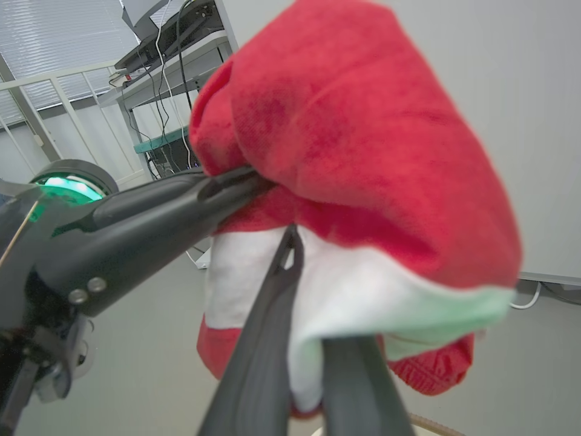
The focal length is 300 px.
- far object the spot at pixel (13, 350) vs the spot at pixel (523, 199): the spot at pixel (523, 199)
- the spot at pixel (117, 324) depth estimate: 114 cm
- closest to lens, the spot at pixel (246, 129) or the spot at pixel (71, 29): the spot at pixel (246, 129)
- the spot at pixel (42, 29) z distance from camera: 218 cm
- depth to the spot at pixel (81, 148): 255 cm
